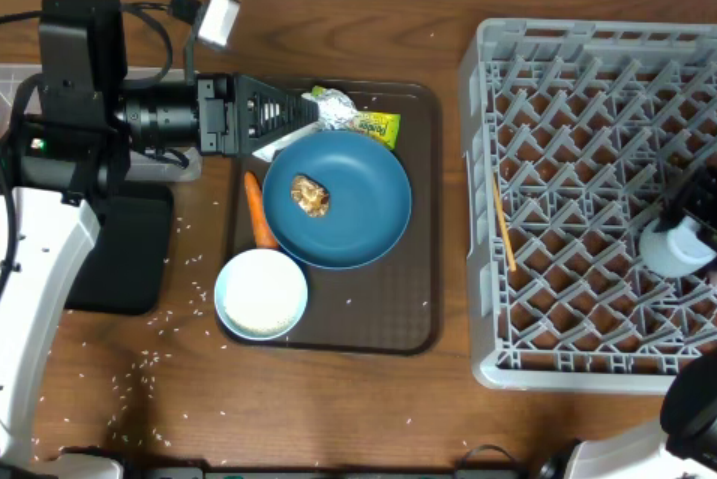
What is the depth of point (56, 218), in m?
0.463
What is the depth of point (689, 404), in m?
0.478
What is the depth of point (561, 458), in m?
0.711
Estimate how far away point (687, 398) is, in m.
0.485
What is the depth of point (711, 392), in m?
0.457
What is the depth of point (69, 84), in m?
0.503
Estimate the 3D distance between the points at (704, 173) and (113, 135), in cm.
58.5
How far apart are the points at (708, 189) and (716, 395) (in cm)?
31.8
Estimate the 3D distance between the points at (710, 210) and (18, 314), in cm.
64.7
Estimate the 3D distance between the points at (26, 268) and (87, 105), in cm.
13.6
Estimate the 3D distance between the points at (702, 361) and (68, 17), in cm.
51.6
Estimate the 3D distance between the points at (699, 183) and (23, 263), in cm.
64.4
